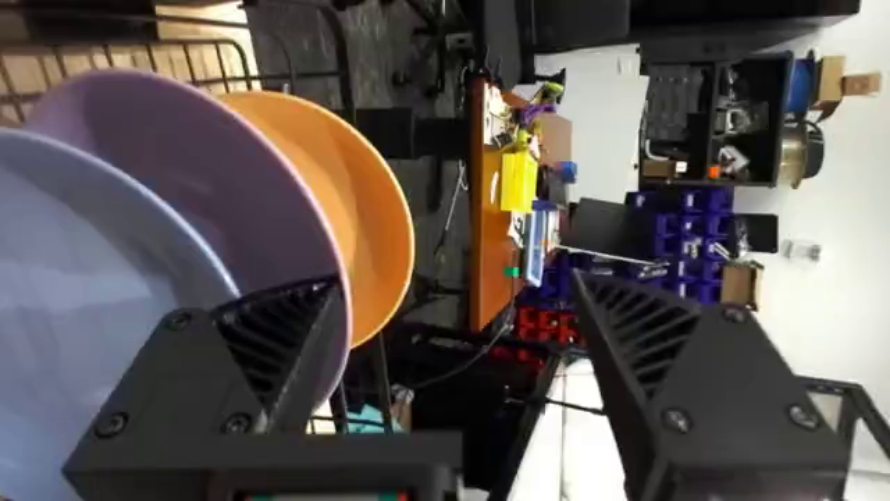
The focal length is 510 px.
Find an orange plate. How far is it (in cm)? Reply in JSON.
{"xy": [341, 166], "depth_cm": 31.1}
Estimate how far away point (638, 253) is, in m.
2.471
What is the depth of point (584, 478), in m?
2.358
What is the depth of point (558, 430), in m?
2.267
